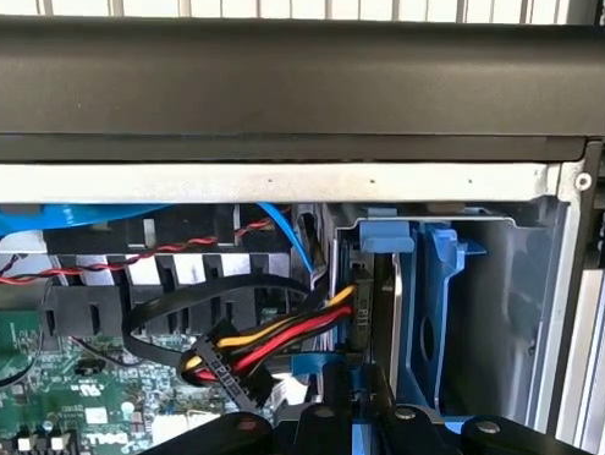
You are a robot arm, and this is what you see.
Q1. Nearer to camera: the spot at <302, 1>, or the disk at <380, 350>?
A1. The disk at <380, 350>

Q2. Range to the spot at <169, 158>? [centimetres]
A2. 13.2 cm

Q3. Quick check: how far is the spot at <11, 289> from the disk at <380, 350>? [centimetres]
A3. 25.9 cm

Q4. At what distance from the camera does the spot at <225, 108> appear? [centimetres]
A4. 12.8 cm

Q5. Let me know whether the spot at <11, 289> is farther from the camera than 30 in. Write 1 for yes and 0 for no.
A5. 0

